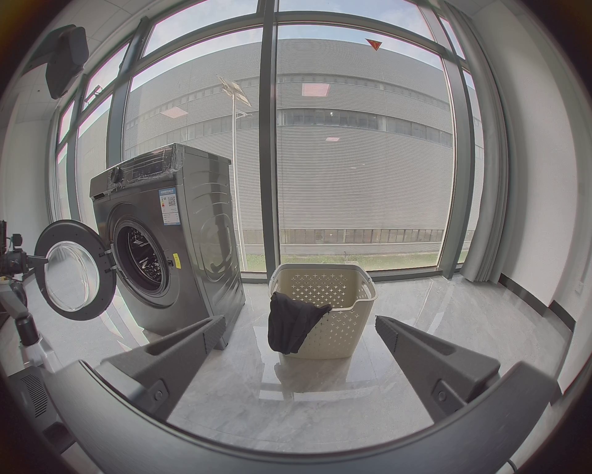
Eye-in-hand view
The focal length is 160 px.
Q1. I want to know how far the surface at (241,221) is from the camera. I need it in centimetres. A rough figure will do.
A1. 105 centimetres

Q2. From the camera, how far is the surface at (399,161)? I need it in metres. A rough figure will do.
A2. 0.91 metres

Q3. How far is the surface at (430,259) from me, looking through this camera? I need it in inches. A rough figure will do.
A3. 45 inches

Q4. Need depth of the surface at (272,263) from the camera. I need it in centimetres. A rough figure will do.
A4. 102 centimetres

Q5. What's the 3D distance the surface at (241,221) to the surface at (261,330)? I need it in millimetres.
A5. 688 millimetres

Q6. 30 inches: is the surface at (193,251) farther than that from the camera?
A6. no

